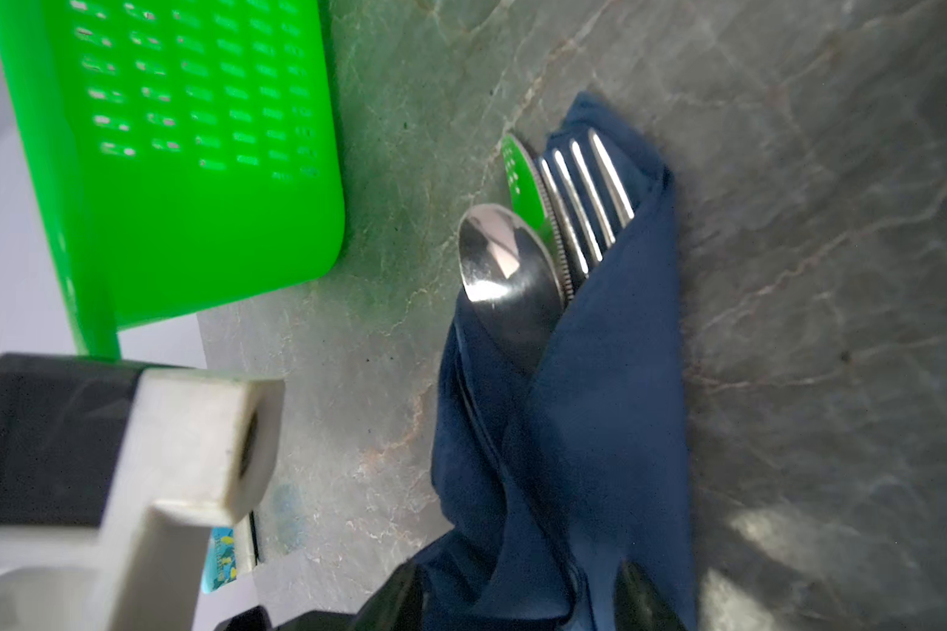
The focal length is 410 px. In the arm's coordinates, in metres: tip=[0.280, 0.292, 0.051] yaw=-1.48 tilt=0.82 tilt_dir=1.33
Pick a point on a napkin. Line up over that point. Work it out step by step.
Napkin: at (591, 410)
Where the gripper would land: (571, 538)
Error right in the image: about 0.004 m
Error up in the image: about 0.035 m
Image right, in the arm's axes = (cos(yaw), sin(yaw)) = (cos(-1.48), sin(-1.48)) = (0.091, -0.996)
Image up, in the arm's axes = (-sin(yaw), cos(yaw)) = (0.996, 0.091)
Move = error right * image right + error up * image up = 0.004 * (0.091, -0.996) + 0.035 * (0.996, 0.091) = (0.035, -0.001) m
Goal = tip + move = (0.280, 0.292) + (0.035, -0.001) = (0.315, 0.291) m
Length of the move = sqrt(0.035^2 + (-0.001)^2) = 0.035 m
Lined up already (within 0.02 m)? 0.035 >= 0.02, so no
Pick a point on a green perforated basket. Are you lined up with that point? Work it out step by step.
Green perforated basket: at (181, 158)
Where the gripper would land: (571, 538)
Error right in the image: about -0.125 m
Error up in the image: about 0.099 m
Image right, in the arm's axes = (cos(yaw), sin(yaw)) = (cos(-1.48), sin(-1.48)) = (0.091, -0.996)
Image up, in the arm's axes = (-sin(yaw), cos(yaw)) = (0.996, 0.091)
Move = error right * image right + error up * image up = -0.125 * (0.091, -0.996) + 0.099 * (0.996, 0.091) = (0.087, 0.134) m
Goal = tip + move = (0.280, 0.292) + (0.087, 0.134) = (0.367, 0.426) m
Length of the move = sqrt(0.087^2 + 0.134^2) = 0.160 m
Lined up (within 0.02 m)? 0.160 >= 0.02, so no
